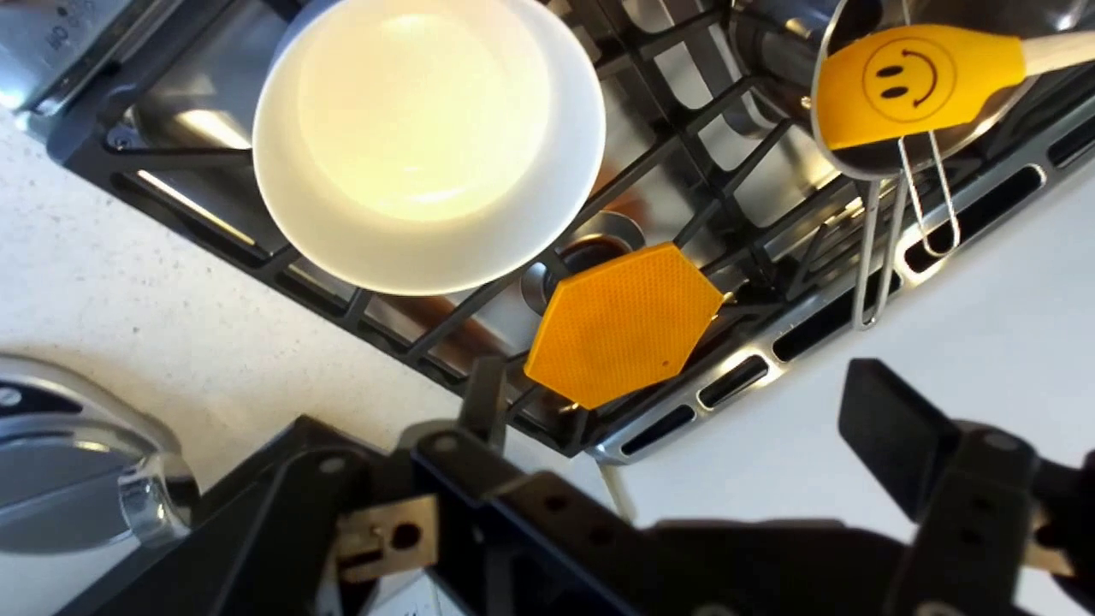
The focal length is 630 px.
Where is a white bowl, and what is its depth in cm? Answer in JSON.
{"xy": [431, 112], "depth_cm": 36.6}
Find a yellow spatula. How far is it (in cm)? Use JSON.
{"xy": [907, 84], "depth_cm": 35.4}
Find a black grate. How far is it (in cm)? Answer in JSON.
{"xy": [108, 163], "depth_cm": 33.0}
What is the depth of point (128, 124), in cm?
33.0
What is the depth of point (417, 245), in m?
0.39
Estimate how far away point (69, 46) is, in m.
0.30
